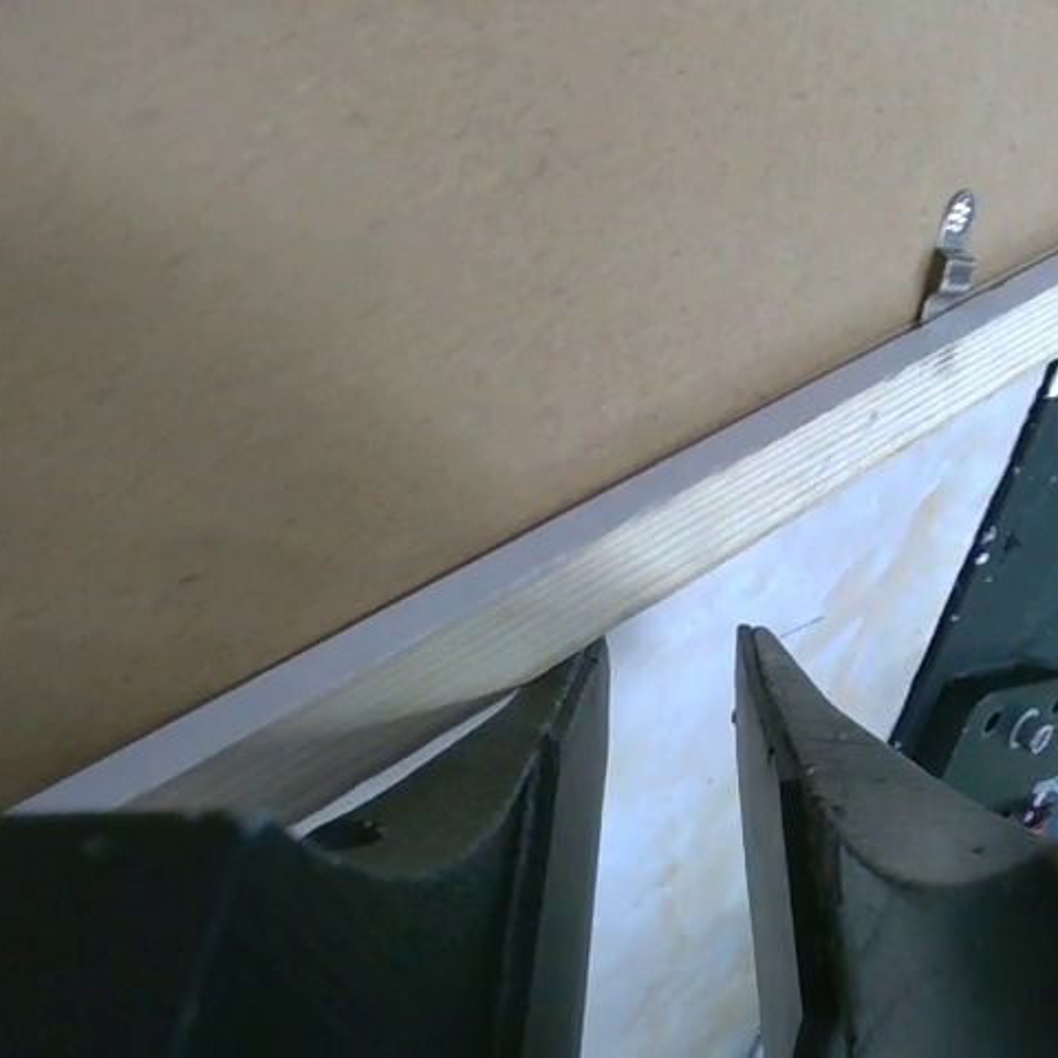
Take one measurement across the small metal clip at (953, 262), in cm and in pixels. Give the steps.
Physical size: about 2.0 cm
Edge pixels: (943, 311), (968, 190)
Size in the image = sqrt((968 - 943)^2 + (311 - 190)^2) = 124 px
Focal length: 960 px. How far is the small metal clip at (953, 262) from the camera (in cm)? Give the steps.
Distance = focal length * physical size / size in the image = 960 * 2.0 / 124 = 15.5 cm
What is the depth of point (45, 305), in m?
0.08
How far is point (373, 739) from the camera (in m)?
0.12
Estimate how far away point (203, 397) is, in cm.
9.6
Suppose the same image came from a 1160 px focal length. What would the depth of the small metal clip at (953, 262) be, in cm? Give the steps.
Distance = focal length * physical size / size in the image = 1160 * 2.0 / 124 = 18.7 cm
